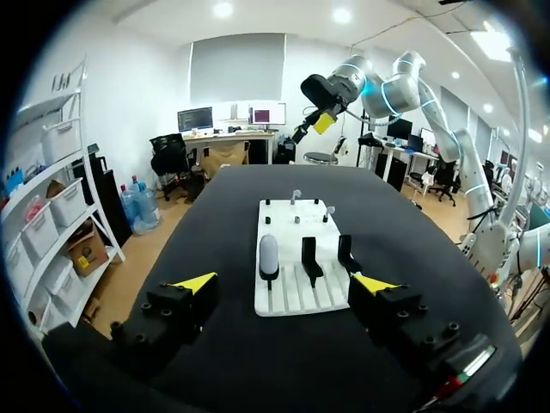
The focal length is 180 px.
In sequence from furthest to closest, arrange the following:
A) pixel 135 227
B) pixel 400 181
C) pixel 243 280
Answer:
pixel 400 181, pixel 135 227, pixel 243 280

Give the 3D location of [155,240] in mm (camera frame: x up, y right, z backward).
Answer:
(-281, -1176, -1354)

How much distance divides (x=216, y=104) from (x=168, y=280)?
297.7 cm

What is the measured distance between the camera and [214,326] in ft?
0.576

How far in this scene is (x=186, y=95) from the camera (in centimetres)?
225.1

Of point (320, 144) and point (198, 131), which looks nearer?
point (198, 131)

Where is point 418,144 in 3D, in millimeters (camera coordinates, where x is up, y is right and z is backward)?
(1070, 2203, -2191)

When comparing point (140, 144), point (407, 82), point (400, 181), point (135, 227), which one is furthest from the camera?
point (400, 181)

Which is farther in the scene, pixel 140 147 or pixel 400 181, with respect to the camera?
pixel 400 181

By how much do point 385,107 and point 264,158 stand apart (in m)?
2.196

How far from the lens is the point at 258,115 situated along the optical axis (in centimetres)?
247.1

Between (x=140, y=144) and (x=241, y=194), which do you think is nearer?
(x=241, y=194)

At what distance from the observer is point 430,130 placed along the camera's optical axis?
2.559m

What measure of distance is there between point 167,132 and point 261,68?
5.917 ft

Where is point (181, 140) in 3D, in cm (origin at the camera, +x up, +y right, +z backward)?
(78.8, -115.7, -171.8)

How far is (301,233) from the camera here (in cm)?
33.9

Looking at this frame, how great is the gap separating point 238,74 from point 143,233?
2.593 metres

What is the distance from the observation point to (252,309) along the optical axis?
0.671ft

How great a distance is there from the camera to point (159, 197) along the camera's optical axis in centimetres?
209.7

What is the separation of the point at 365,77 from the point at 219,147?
59.92 inches

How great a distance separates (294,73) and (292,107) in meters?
0.608

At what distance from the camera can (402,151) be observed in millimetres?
2011

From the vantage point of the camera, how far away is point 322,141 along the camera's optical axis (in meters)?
2.838
